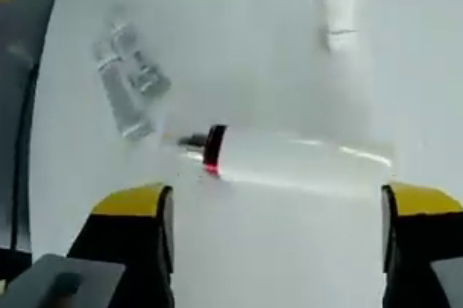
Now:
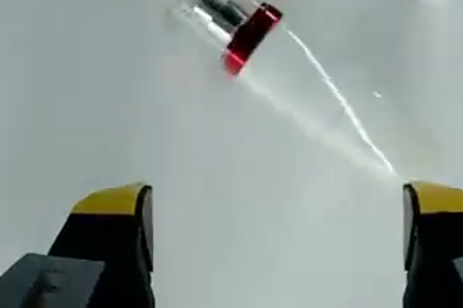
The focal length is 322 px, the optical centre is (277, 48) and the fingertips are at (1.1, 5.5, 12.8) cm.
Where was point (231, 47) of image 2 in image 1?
[205, 162]
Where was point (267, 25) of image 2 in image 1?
[221, 137]
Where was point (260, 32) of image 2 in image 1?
[219, 144]
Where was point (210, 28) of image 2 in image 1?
[189, 156]
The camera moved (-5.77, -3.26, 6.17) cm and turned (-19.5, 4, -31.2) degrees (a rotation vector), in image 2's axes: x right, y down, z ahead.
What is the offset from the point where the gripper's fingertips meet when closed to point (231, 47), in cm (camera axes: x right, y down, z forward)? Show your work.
Match in image 1: (205, 162)
Lens distortion: too large to triangulate
Estimated depth ≈ 16.5 cm
Right of the camera = (x − centre x) × depth / focal length = (231 − 277) × 16.5 / 322 = -2.4 cm
Down from the camera = (y − centre y) × depth / focal length = (47 − 48) × 16.5 / 322 = -0.1 cm
From the fingertips = (right, down, depth) − fingertips = (-2.4, -0.1, 16.5) − (1.1, 5.5, 12.8) = (-3.5, -5.6, 3.7) cm
If I closed now, would that point be between the fingertips? no
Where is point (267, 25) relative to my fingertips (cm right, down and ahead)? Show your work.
Match in image 1: (221, 137)
Lens distortion: small
Corrected for the turn = (221, 137) rotated by (19.5, -4, 31.2) degrees = (191, -17)
Disparity in x = 191 − 267 = -76 px
Pixels from centre = 191 − 277 = -86 px
Depth = (focal length × move right − pixels from centre × move ahead) / disparity = (322 × (-5.77) − (-86) × 6.17) / (-76) = (-1857.94 − (-530.62)) / (-76) = -1327.32 / (-76) = 17.5 cm
Right of the camera = (x − centre x) × depth / focal length = (267 − 277) × 17.5 / 322 = -0.5 cm
Down from the camera = (y − centre y) × depth / focal length = (25 − 48) × 17.5 / 322 = -1.2 cm
From the fingertips = (right, down, depth) − fingertips = (-0.5, -1.2, 17.5) − (1.1, 5.5, 12.8) = (-1.6, -6.7, 4.7) cm
If I closed now, would that point be between the fingertips? no
